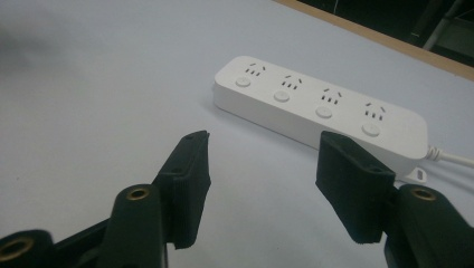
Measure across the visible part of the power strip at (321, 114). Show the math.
Real size ≈ 19.8 cm
Endpoints: (216, 75), (426, 153)
Size in the image = √((426 − 216)² + (153 − 75)²) = 224 px
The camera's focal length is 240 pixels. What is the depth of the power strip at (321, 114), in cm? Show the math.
Depth = focal length × real size ÷ size in the image = 240 × 19.8 ÷ 224 = 21.2 cm
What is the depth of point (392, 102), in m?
0.291
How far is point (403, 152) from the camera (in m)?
0.194
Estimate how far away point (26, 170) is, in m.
0.194
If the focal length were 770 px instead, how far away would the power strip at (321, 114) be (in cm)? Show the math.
Depth = focal length × real size ÷ size in the image = 770 × 19.8 ÷ 224 = 68.1 cm
